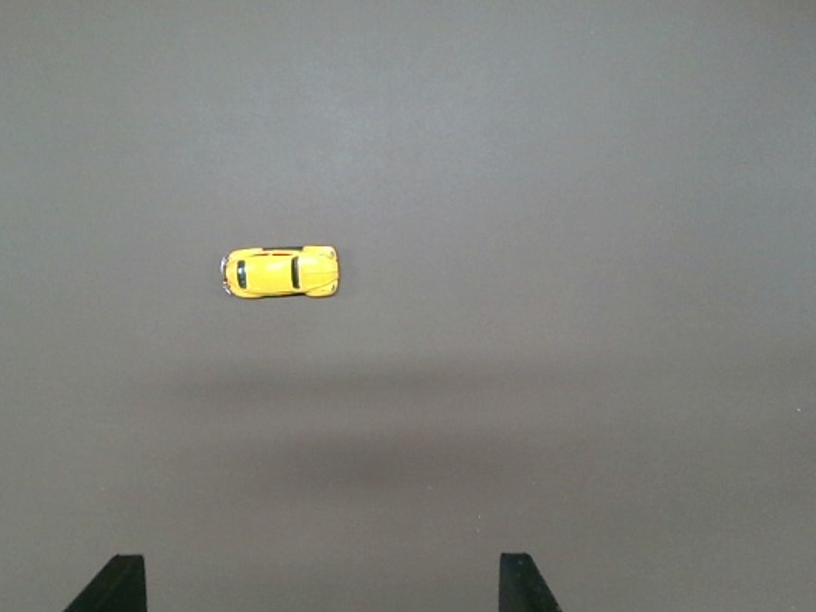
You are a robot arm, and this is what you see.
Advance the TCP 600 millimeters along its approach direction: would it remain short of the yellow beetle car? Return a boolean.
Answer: false
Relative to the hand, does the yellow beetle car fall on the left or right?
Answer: left
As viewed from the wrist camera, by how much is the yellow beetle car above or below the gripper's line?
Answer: 86 millimeters up
